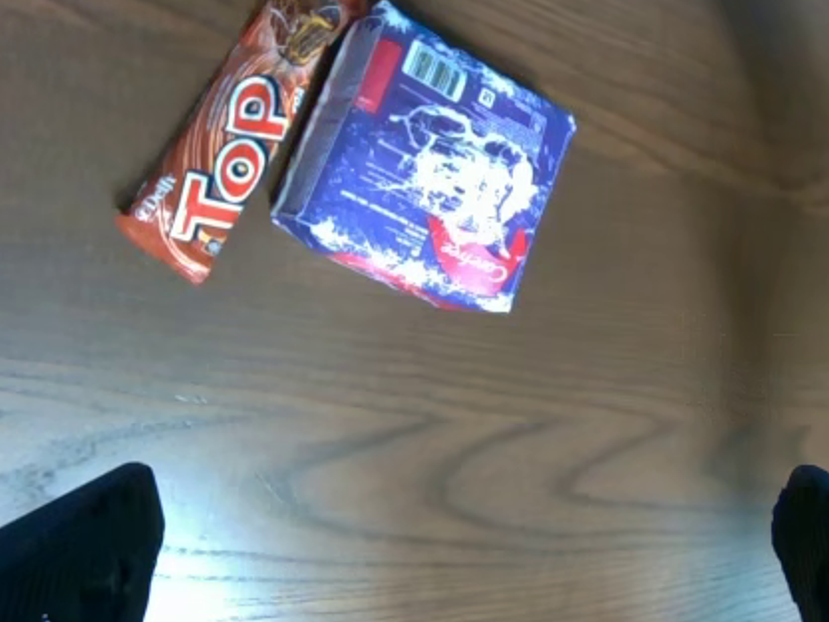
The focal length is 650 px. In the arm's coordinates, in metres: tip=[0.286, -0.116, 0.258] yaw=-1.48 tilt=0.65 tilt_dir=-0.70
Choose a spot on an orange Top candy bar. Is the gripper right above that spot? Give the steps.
Orange Top candy bar: pixel (233, 124)
Where the gripper would land: (214, 329)
Error right in the picture ≈ 0.005 m
Error up in the picture ≈ 0.102 m
Picture right, in the arm's axes = (cos(yaw), sin(yaw)) = (cos(-1.48), sin(-1.48)) = (0.091, -0.996)
Picture up, in the arm's axes = (-sin(yaw), cos(yaw)) = (0.996, 0.091)
Move = error right · picture right + error up · picture up = 0.005 · (0.091, -0.996) + 0.102 · (0.996, 0.091) = (0.102, 0.004) m
Target = tip + move = (0.286, -0.116) + (0.102, 0.004) = (0.388, -0.112) m
Length of the move = √(0.102² + 0.004²) = 0.102 m
Lined up (within 0.02 m)? 0.102 ≥ 0.02, so no
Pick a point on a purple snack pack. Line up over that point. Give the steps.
Purple snack pack: pixel (420, 165)
Where the gripper would land: (214, 329)
Error right in the picture ≈ 0.086 m
Error up in the picture ≈ 0.084 m
Picture right, in the arm's axes = (cos(yaw), sin(yaw)) = (cos(-1.48), sin(-1.48)) = (0.091, -0.996)
Picture up, in the arm's axes = (-sin(yaw), cos(yaw)) = (0.996, 0.091)
Move = error right · picture right + error up · picture up = 0.086 · (0.091, -0.996) + 0.084 · (0.996, 0.091) = (0.091, -0.078) m
Target = tip + move = (0.286, -0.116) + (0.091, -0.078) = (0.377, -0.194) m
Length of the move = √(0.091² + (-0.078)²) = 0.120 m
Lined up before the move (within 0.02 m)? 0.120 ≥ 0.02, so no
